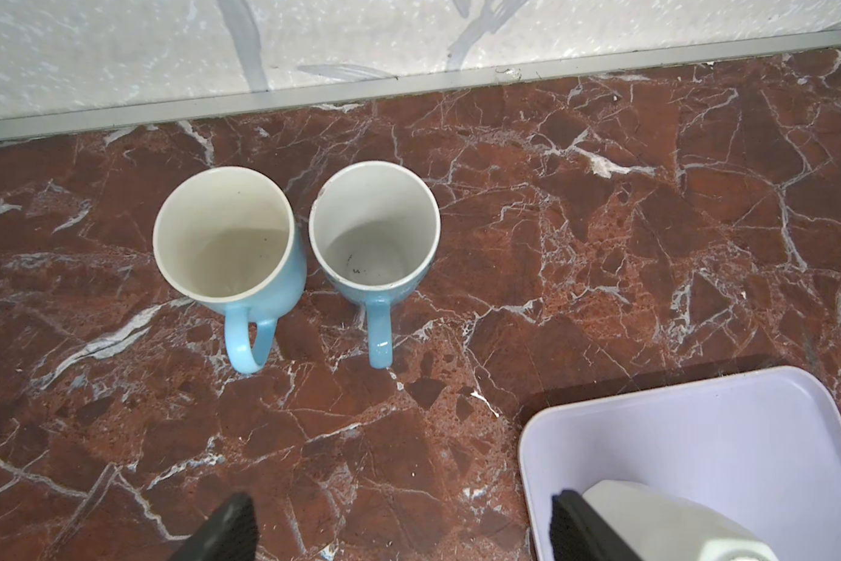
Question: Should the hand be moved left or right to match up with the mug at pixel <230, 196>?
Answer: left

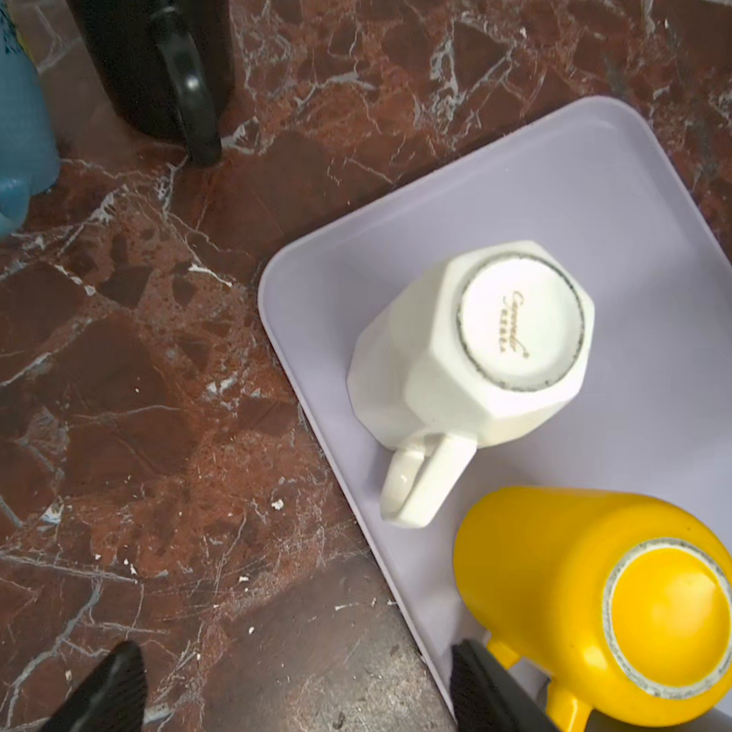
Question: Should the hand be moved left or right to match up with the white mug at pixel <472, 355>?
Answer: right

